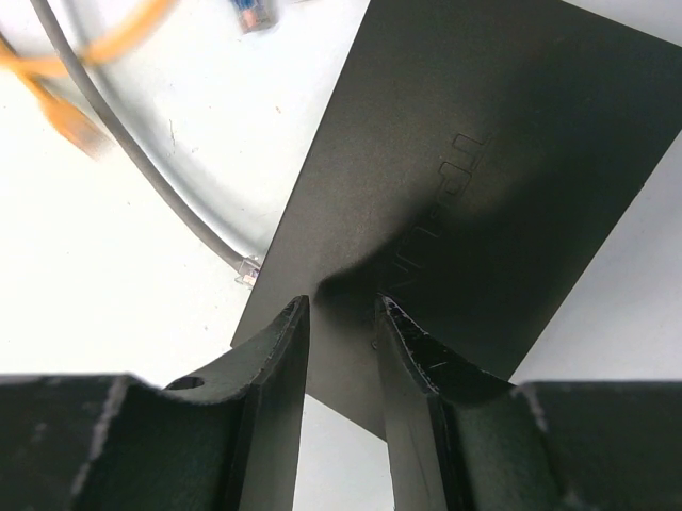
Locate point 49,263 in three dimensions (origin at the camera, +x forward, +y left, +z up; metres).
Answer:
(0.223, 0.160, -0.002)

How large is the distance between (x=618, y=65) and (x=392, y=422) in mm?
113

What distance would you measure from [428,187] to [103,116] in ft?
0.508

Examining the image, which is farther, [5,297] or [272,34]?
[5,297]

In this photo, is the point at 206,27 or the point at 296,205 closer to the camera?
the point at 296,205

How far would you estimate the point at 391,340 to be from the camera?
0.107 m

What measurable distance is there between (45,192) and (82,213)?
2.6 centimetres

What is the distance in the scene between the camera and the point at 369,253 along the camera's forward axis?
0.474ft

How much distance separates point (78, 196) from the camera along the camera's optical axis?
207mm

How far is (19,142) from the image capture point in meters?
0.212

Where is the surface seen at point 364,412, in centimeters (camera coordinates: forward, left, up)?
(15.6, -0.7, -5.8)

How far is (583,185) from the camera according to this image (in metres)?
0.121

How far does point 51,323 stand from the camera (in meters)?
0.232

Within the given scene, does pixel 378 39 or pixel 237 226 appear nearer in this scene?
pixel 378 39

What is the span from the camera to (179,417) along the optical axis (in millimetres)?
44

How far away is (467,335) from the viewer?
0.140 metres

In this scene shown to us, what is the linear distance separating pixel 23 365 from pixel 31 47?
0.583 feet
